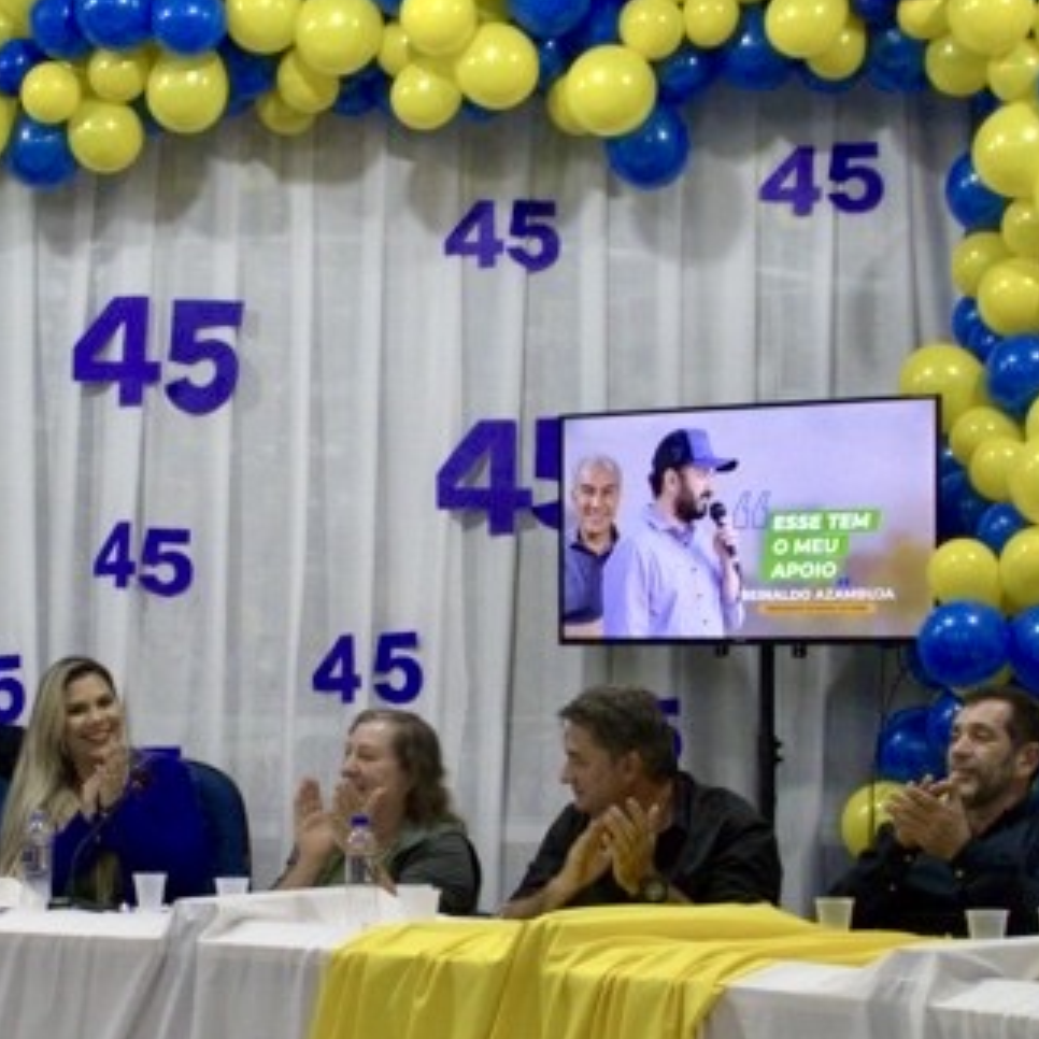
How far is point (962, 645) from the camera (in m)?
4.781
